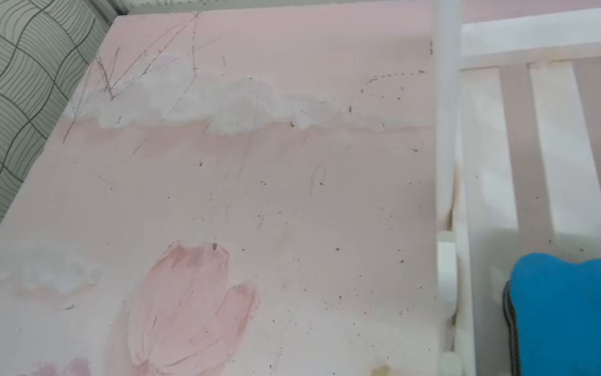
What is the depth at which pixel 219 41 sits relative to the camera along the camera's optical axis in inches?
18.77

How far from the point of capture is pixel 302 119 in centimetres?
38.8

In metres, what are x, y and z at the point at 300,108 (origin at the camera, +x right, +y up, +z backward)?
(0.002, 0.072, -0.395)

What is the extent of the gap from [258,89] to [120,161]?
158 millimetres

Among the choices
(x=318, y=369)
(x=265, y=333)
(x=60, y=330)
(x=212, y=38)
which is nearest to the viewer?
(x=318, y=369)

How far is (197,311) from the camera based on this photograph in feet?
1.074

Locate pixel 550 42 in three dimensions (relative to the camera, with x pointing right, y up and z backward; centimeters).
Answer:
(11.6, 6.3, -17.8)

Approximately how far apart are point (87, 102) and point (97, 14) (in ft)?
0.552

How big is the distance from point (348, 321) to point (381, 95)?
0.195 meters

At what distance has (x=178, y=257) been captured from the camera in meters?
0.357

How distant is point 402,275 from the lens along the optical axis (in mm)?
291

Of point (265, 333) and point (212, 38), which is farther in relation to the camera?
point (212, 38)

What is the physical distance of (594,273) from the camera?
0.399ft

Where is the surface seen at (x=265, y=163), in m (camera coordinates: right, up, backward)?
(-0.031, 0.021, -0.376)

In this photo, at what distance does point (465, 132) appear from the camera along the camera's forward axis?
0.181 metres

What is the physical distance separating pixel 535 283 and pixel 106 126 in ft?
1.489

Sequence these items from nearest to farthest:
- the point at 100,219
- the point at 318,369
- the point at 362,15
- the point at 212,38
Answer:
the point at 318,369
the point at 100,219
the point at 362,15
the point at 212,38

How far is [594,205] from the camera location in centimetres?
14.9

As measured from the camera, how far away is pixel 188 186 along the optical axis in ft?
1.280

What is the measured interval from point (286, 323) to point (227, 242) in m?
0.087

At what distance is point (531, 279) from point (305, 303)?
19.8 cm

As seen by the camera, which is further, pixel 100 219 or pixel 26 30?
pixel 26 30

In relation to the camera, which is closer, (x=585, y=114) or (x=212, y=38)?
(x=585, y=114)
